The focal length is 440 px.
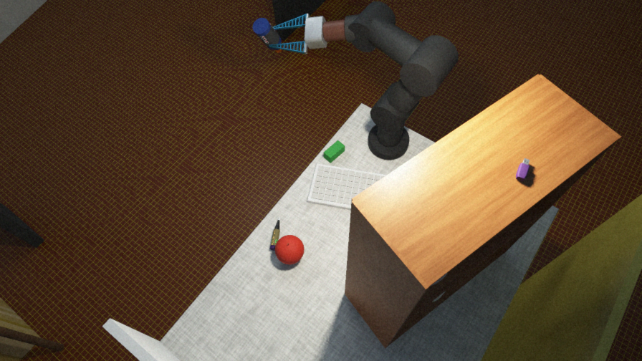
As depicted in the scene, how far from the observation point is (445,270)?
0.62 m

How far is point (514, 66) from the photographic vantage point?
94.87 inches

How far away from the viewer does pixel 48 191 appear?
211.3 centimetres

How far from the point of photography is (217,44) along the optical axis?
100.49 inches

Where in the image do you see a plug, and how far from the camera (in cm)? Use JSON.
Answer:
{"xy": [523, 170], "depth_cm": 68.2}

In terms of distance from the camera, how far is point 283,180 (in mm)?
2106

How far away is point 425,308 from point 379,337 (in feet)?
0.49

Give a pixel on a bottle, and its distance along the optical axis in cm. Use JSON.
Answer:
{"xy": [266, 33], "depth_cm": 128.0}

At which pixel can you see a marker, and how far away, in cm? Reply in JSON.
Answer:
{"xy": [275, 236], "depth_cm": 122.9}

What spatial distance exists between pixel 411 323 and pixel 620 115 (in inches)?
72.47

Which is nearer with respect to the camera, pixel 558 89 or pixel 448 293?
pixel 558 89

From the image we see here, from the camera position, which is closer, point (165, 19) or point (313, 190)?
point (313, 190)

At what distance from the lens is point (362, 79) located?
2395 millimetres

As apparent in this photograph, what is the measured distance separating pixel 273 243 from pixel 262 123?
1166 millimetres

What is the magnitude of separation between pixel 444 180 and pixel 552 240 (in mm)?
1505

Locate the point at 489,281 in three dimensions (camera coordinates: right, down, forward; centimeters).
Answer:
(44.6, 26.9, 117.0)

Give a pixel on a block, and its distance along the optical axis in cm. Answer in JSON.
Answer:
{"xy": [334, 151], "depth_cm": 134.4}

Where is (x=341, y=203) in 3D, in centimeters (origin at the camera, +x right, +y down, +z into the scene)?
(5.9, 6.5, 127.5)

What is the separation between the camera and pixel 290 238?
3.839 ft

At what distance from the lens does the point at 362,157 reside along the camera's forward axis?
4.484 ft

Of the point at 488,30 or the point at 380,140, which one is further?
the point at 488,30
